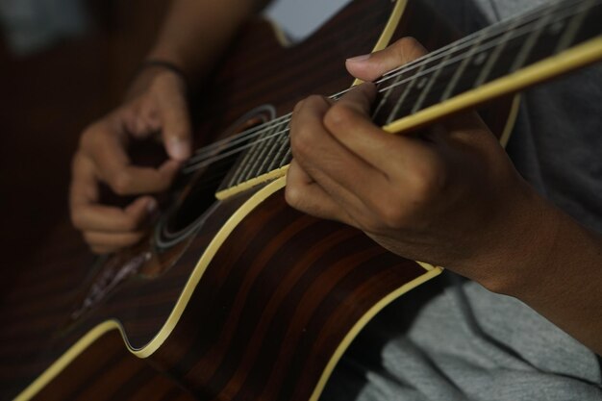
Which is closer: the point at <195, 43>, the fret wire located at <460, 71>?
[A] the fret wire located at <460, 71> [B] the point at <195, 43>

A

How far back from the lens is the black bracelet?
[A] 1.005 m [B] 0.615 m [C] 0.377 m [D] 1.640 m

A

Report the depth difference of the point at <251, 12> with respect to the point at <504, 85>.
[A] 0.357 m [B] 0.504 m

B

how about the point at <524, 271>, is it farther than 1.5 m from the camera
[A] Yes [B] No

B

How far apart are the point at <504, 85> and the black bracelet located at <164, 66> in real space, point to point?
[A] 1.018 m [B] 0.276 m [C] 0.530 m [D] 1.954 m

C

